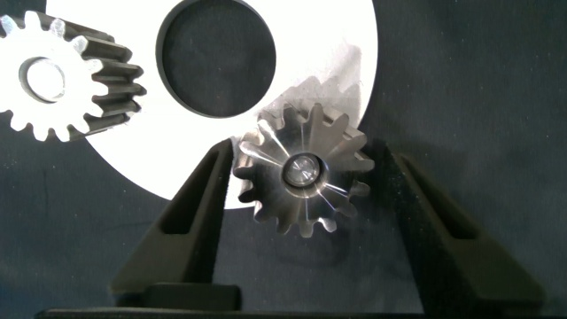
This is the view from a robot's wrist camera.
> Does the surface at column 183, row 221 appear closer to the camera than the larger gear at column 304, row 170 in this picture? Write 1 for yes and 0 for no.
1
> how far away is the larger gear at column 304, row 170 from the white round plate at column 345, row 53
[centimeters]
around 5.7 centimetres
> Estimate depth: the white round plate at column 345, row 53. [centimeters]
around 12.6 centimetres
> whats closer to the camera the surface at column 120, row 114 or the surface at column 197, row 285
the surface at column 197, row 285
